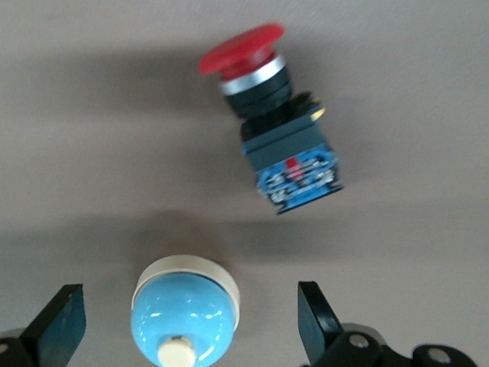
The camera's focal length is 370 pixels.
For someone facing the camera, would it be right to tell them the blue bell seen at 186,314 is on their right compared to the red-capped push button seen at 279,131? Answer: Yes.
In the camera's view, should the gripper head left or right to get from the blue bell seen at 186,314 to the red-capped push button seen at 279,131? Answer: Right.
